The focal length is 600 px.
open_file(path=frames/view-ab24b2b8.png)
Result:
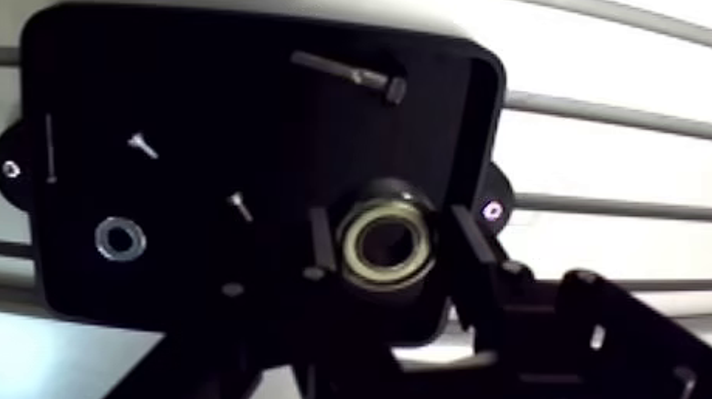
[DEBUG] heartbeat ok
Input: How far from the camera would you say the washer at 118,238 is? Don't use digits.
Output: Two hundred fifty-seven millimetres
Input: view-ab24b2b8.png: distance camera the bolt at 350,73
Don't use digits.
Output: Two hundred thirty-one millimetres
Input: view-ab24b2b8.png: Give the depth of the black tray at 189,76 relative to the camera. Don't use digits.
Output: Two hundred twenty-nine millimetres
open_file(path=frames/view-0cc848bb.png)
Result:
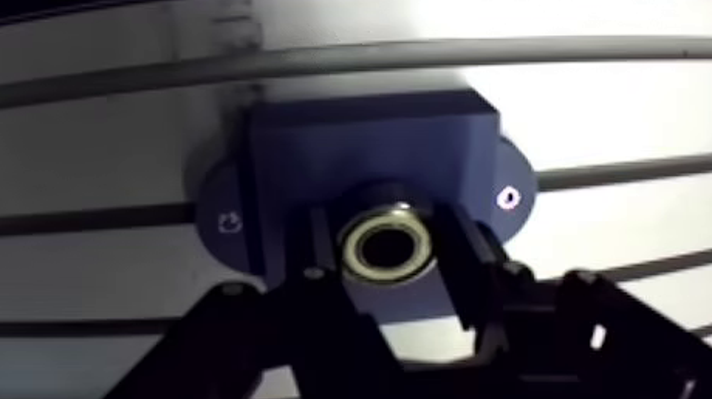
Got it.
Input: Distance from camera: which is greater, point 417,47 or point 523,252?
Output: Point 523,252
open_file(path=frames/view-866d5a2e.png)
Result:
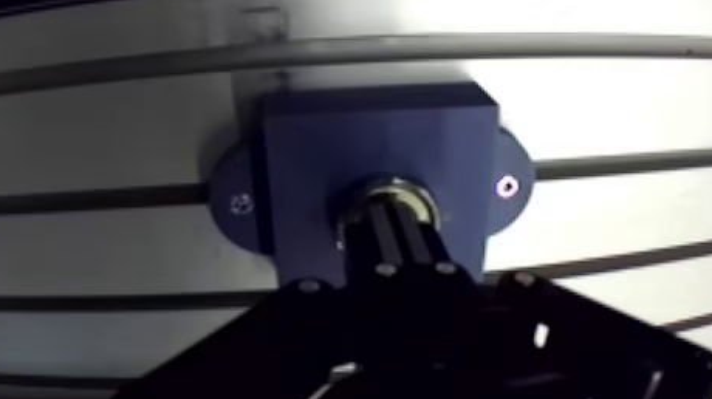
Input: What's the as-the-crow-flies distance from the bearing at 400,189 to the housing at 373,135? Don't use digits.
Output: Nineteen millimetres
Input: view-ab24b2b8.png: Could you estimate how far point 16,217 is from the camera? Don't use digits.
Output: Two hundred fifty-six millimetres
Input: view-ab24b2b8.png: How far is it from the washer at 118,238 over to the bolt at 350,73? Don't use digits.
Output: One hundred twenty-nine millimetres
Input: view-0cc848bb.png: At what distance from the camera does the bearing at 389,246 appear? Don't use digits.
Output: One hundred eighty-two millimetres
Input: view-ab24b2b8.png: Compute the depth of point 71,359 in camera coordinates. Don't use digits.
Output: Two hundred eighty-five millimetres
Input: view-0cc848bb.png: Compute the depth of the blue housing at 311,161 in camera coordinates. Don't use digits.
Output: One hundred seventy-four millimetres
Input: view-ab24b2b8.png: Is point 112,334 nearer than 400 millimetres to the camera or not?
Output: Yes
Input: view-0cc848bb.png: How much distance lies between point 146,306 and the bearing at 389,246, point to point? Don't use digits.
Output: One hundred millimetres
